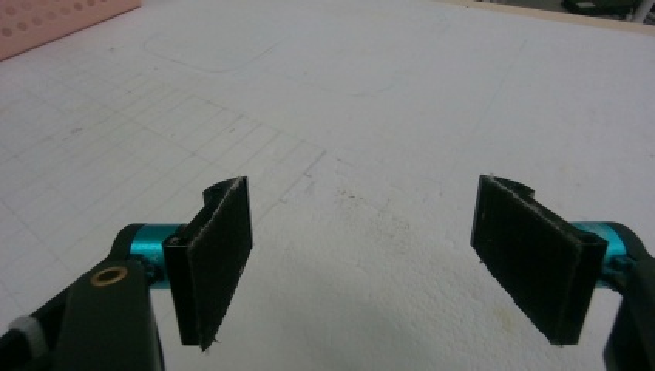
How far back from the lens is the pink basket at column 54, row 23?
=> Its depth is about 14.7 inches.
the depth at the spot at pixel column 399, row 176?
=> I'd estimate 7.8 inches.
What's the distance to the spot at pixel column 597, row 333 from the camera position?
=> 5.3 inches.
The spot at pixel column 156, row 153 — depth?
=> The spot at pixel column 156, row 153 sits about 9.1 inches away.
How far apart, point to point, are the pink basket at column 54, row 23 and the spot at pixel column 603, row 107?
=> About 20.9 inches apart.
